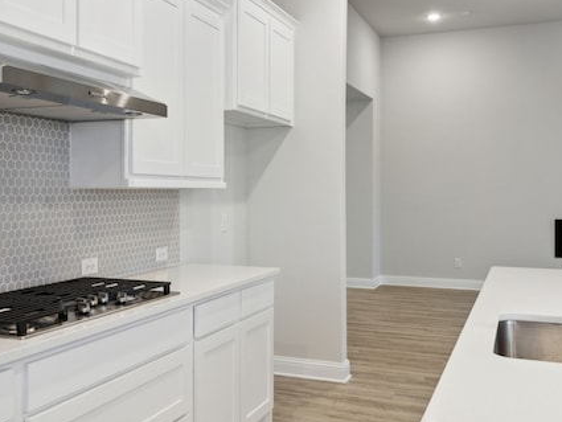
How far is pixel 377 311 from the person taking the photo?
21.7ft

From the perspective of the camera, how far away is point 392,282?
8.18 m

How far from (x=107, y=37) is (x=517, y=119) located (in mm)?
6284

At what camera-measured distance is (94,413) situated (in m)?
1.99

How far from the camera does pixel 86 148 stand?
8.59 ft

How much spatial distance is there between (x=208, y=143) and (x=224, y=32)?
0.67m

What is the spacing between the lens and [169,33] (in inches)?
112

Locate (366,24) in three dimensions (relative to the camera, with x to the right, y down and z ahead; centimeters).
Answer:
(100, -218, 721)

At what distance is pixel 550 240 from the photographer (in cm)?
736

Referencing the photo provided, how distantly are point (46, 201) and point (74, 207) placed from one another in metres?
0.17

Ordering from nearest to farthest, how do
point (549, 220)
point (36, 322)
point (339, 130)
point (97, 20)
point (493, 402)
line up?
1. point (493, 402)
2. point (36, 322)
3. point (97, 20)
4. point (339, 130)
5. point (549, 220)

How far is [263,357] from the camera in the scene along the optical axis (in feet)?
10.8

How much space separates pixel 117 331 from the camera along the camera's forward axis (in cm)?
208

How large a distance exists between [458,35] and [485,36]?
12.9 inches

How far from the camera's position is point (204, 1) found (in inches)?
123

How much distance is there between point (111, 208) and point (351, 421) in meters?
1.84

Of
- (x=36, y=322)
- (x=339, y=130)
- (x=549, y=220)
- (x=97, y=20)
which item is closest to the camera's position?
(x=36, y=322)

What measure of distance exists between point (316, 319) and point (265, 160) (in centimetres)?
117

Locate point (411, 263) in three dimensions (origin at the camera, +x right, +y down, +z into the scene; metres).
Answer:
(1.68, 0.68, 8.07)

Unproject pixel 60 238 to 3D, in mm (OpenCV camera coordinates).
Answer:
(-945, 118, 2636)

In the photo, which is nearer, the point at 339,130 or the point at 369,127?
the point at 339,130

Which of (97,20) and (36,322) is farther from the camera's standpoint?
(97,20)

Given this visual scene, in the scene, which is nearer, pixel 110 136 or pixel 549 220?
pixel 110 136
